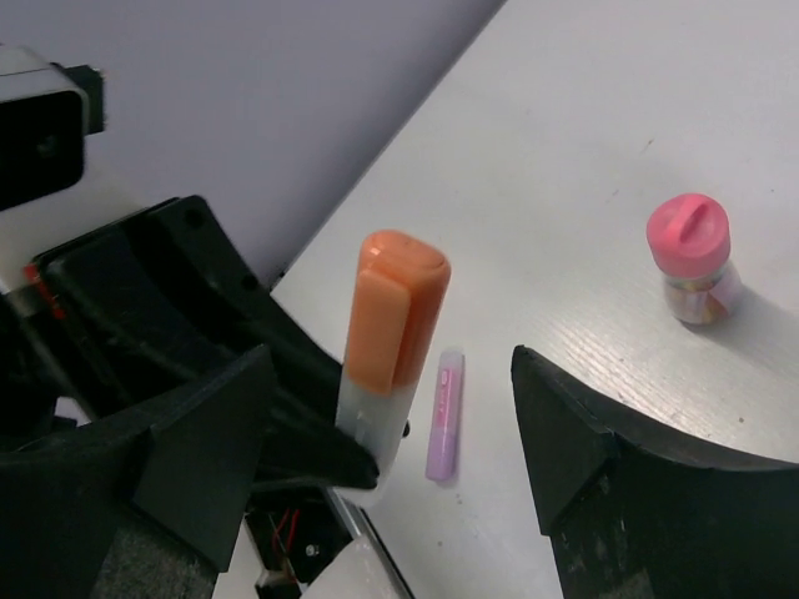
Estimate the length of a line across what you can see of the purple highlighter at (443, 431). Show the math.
Real size ≈ 11.9 cm
Endpoints: (439, 481), (452, 349)
Size in pixels = √((452 − 439)² + (481 − 349)²) = 133 px
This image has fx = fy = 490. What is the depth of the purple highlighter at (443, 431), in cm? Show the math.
Depth = focal length × real size ÷ size in pixels = 490 × 11.9 ÷ 133 = 43.8 cm
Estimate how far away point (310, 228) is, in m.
0.713
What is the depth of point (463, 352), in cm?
46.7
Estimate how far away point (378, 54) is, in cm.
62.7
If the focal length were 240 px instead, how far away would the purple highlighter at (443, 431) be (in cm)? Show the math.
Depth = focal length × real size ÷ size in pixels = 240 × 11.9 ÷ 133 = 21.5 cm
